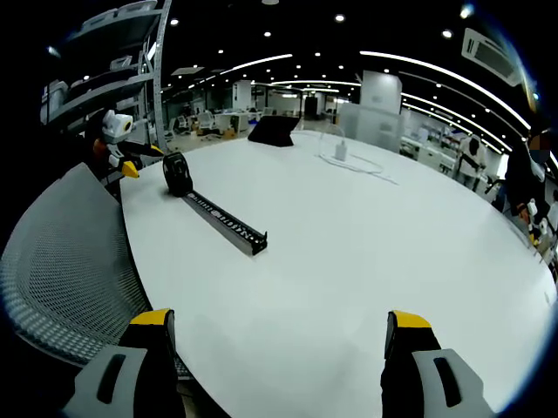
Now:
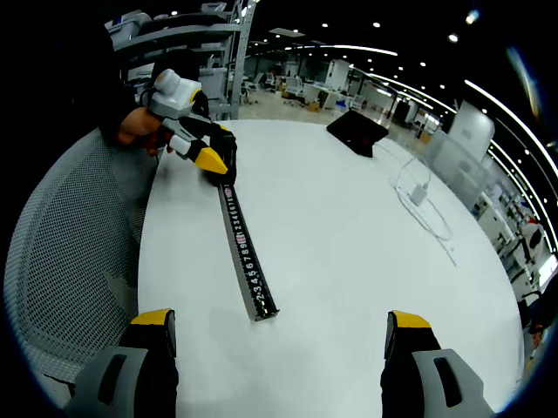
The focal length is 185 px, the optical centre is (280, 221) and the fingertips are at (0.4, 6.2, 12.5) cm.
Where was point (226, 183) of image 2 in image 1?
[186, 190]
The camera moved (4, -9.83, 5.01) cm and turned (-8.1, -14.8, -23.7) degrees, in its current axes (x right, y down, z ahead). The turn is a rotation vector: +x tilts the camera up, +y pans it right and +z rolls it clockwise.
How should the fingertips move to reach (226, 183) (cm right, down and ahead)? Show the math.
In image 1: (186, 190)
Lens distortion: too large to triangulate
Estimated depth ≈ 30.1 cm
Right of the camera ≈ -9.3 cm
Down from the camera ≈ -6.5 cm
From the fingertips = (right, down, depth) - fingertips = (-9.3, -6.5, 30.1) - (0.4, 6.2, 12.5) = (-9.7, -12.7, 17.6) cm
Would the fingertips close on that exact spot? no
